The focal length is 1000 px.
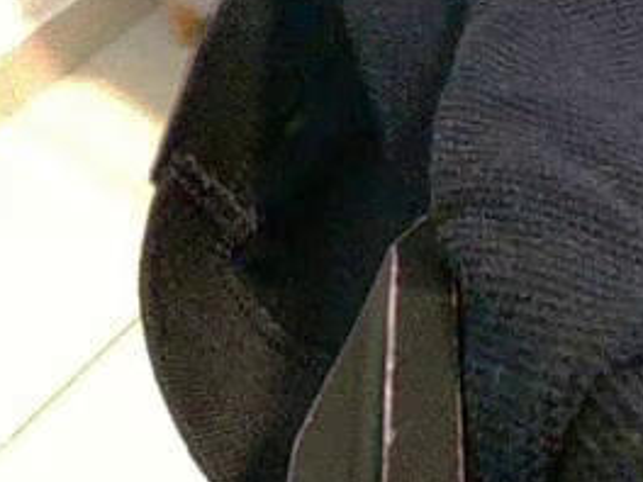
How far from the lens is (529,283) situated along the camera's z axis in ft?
0.25

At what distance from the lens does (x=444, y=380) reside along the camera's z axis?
0.243 ft

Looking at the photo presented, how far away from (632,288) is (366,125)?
0.07 metres

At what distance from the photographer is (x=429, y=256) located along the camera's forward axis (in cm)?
8.8

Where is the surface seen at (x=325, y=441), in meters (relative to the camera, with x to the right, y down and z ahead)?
(0.000, 0.015, 0.076)

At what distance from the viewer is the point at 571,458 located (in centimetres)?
6.8

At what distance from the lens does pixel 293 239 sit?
139mm

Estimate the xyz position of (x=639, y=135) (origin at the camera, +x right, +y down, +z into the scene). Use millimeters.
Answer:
(31, -10, 96)

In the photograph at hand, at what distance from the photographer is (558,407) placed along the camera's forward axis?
69 millimetres

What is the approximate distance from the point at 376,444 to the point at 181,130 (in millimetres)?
77

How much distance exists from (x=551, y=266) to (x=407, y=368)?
13 mm

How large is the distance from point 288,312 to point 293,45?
37mm

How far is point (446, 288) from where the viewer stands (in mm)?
83

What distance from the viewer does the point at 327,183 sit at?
0.454ft

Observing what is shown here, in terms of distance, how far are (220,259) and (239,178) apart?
1.1cm

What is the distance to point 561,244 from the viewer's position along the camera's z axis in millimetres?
78

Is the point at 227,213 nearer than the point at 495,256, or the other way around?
the point at 495,256

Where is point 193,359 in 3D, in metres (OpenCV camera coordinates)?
(-0.016, 0.015, 0.132)

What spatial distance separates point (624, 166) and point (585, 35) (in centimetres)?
3.2
